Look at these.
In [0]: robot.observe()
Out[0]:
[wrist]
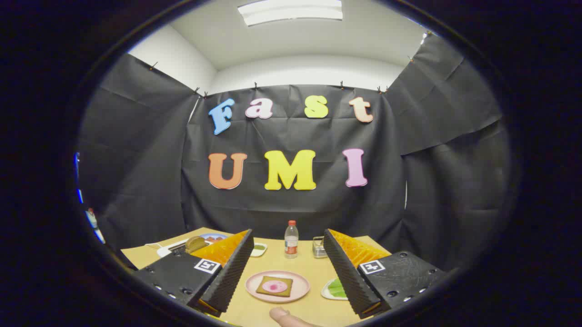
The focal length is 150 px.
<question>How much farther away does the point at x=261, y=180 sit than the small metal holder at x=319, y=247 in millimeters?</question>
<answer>407</answer>
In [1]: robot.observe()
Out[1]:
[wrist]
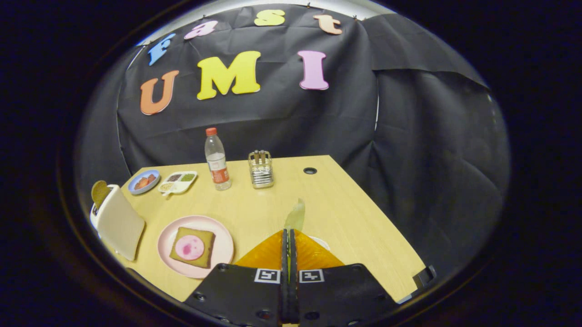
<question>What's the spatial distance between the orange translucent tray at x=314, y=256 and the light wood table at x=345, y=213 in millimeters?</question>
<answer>307</answer>
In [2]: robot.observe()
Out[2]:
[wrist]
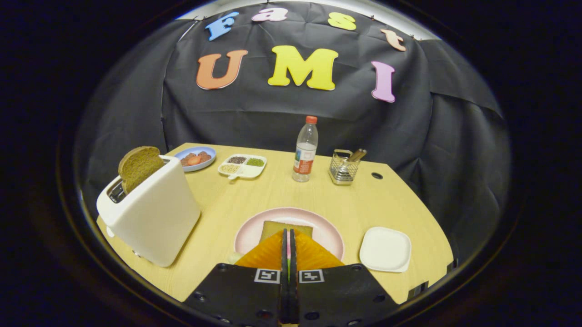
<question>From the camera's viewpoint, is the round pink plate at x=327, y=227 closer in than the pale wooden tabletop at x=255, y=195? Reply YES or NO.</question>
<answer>YES</answer>
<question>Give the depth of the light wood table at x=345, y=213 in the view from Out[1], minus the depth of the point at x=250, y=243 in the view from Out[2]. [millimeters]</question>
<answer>133</answer>
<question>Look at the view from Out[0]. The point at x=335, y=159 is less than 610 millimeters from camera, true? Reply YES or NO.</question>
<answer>NO</answer>
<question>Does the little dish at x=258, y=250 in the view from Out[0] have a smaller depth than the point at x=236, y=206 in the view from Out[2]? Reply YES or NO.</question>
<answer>NO</answer>
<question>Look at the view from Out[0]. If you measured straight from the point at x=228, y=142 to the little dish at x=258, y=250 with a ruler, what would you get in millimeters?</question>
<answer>867</answer>
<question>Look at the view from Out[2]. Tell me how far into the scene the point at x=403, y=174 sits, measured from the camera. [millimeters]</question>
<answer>802</answer>
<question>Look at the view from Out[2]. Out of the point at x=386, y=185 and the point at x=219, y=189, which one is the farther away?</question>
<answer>point at x=386, y=185</answer>
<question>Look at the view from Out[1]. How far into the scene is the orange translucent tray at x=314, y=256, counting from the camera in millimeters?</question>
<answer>88</answer>
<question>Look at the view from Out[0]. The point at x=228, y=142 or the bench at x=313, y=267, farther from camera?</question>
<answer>point at x=228, y=142</answer>
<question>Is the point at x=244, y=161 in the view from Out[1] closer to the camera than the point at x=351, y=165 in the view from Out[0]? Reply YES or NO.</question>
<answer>YES</answer>
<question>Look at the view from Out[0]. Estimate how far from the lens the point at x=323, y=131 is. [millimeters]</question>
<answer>1024</answer>
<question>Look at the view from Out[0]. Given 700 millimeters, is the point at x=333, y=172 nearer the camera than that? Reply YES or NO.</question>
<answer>NO</answer>
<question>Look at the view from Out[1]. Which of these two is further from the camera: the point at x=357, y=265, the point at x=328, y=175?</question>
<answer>point at x=328, y=175</answer>
